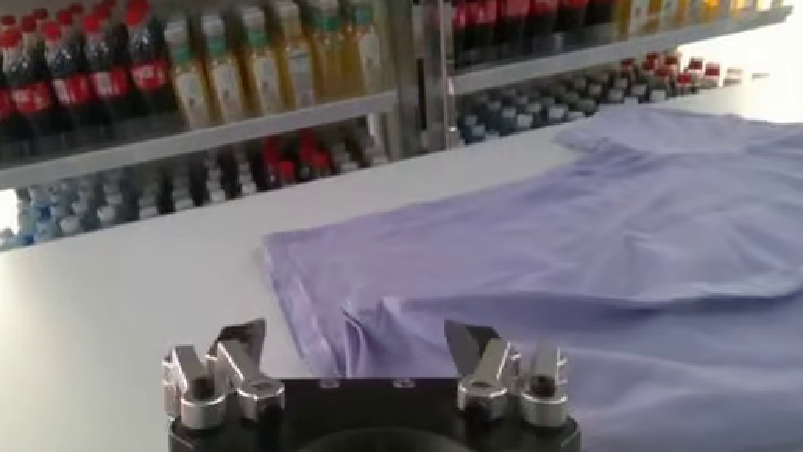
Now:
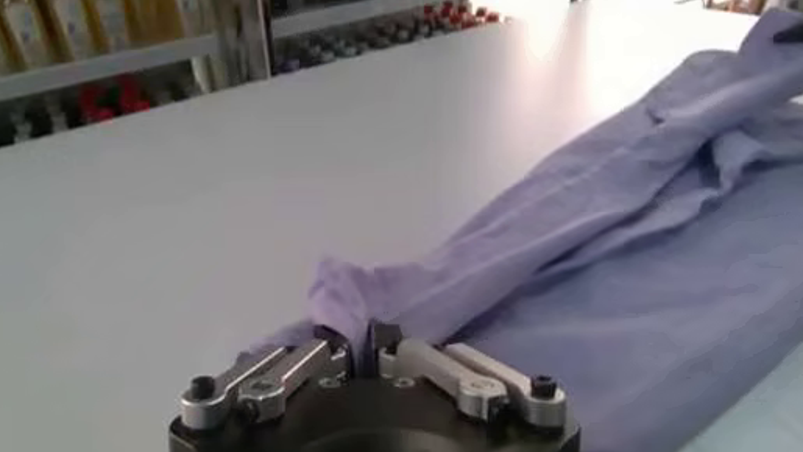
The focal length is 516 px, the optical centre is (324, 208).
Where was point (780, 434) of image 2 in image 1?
out of view
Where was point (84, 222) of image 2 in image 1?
[268, 291]
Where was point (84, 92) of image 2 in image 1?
[268, 142]
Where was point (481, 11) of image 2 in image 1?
[695, 63]
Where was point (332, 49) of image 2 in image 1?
[514, 104]
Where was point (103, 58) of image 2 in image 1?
[290, 113]
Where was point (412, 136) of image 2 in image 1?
[628, 225]
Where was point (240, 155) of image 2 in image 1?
[425, 232]
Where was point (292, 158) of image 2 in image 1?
[482, 240]
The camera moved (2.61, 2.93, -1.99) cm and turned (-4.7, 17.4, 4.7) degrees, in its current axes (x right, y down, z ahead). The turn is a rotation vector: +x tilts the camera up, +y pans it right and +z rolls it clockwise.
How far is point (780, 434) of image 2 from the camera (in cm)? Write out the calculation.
Same point in image 1: out of view, so can't triangulate
Estimated depth ≈ 22.1 cm
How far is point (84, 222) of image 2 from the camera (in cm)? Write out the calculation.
Same point in image 1: (268, 291)
Lens distortion: small
Corrected for the turn = (268, 291) rotated by (4.7, -17.4, -4.7) degrees = (106, 264)
Shift in y = 264 - 222 = 42 px
Pixels from centre = 264 - 208 = 56 px
Depth = (focal length × move down - pixels from centre × move ahead) / shift = (516 × 2.93 - 56 × (-1.99)) / 42 = (1511.88 - (-111.44)) / 42 = 1623.32 / 42 = 38.7 cm
